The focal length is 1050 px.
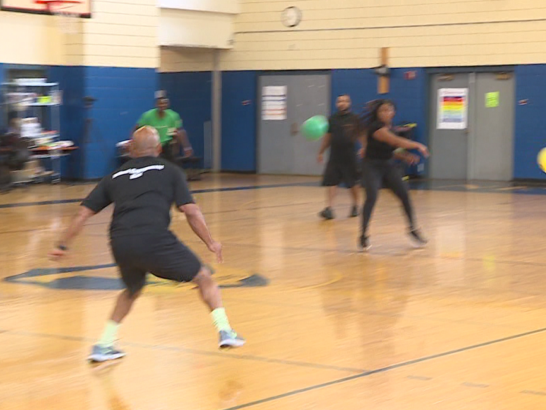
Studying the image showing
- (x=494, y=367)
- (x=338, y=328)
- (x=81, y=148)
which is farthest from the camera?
(x=81, y=148)

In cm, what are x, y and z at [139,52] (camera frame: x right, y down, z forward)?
(-306, -350, 2433)

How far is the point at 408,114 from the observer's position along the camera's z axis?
25052 millimetres

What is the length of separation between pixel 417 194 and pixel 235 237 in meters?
7.73

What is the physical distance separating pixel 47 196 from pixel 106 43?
16.8 feet

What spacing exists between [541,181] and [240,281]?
1488 centimetres

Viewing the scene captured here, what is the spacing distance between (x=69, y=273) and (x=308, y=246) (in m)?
3.33

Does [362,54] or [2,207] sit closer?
[2,207]

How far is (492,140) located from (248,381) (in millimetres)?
18910

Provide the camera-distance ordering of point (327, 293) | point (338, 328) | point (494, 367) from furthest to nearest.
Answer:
point (327, 293)
point (338, 328)
point (494, 367)

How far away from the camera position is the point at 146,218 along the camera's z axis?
22.0ft

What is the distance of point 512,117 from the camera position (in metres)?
23.8

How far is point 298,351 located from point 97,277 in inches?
150

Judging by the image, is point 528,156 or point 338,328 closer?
point 338,328

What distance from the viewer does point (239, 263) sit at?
11366 mm

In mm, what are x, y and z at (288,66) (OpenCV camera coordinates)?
(400, -3502, 26674)

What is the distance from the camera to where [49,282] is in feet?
32.9

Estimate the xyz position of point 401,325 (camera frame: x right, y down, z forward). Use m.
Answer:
(0.98, 0.91, 7.99)

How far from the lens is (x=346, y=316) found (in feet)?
27.3

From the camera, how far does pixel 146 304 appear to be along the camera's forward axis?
8851 millimetres

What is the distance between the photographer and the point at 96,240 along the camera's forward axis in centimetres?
1336

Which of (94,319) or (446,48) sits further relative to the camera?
(446,48)

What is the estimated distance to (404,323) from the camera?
803 centimetres
